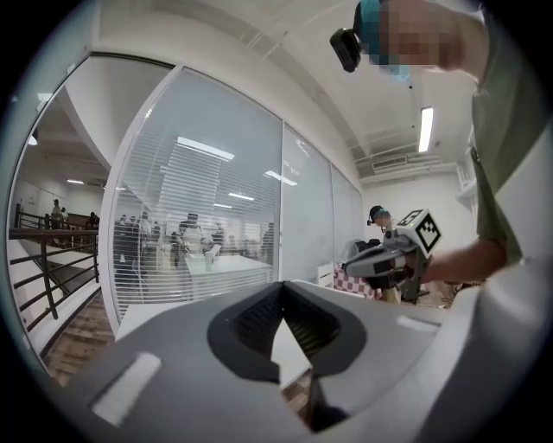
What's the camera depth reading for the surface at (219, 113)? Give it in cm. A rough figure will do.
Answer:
About 74 cm
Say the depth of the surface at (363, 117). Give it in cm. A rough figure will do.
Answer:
About 191 cm
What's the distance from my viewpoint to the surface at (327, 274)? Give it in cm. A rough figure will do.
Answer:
About 129 cm
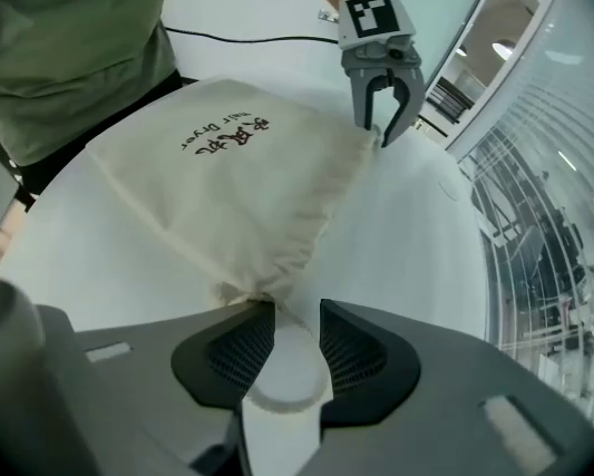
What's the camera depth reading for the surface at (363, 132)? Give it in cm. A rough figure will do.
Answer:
About 20 cm
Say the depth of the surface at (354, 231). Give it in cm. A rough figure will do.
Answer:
About 15 cm
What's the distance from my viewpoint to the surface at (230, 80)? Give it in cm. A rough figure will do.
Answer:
About 22 cm
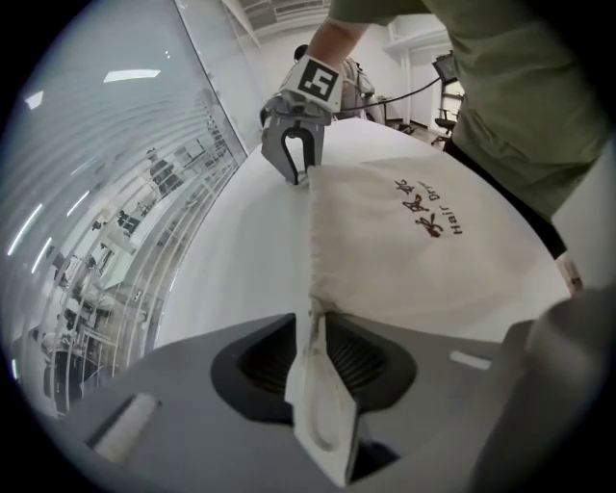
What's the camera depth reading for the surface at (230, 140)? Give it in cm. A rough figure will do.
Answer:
About 47 cm
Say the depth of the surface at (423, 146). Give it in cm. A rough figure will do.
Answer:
About 25 cm
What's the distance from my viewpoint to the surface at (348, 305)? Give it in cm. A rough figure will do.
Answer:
About 11 cm
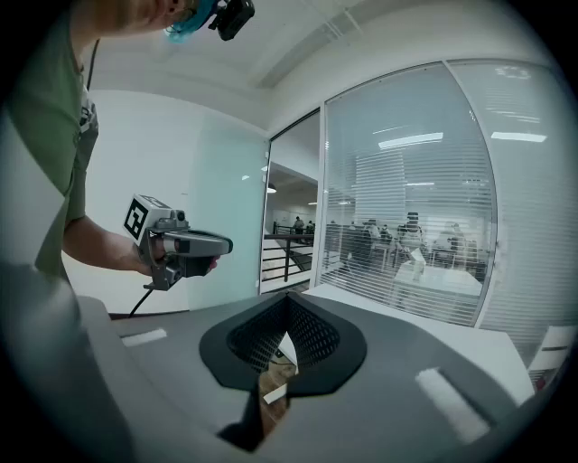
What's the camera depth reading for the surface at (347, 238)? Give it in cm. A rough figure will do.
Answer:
About 86 cm
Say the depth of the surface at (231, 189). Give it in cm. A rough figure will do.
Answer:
About 141 cm
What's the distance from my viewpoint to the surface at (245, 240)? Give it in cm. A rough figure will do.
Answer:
About 156 cm
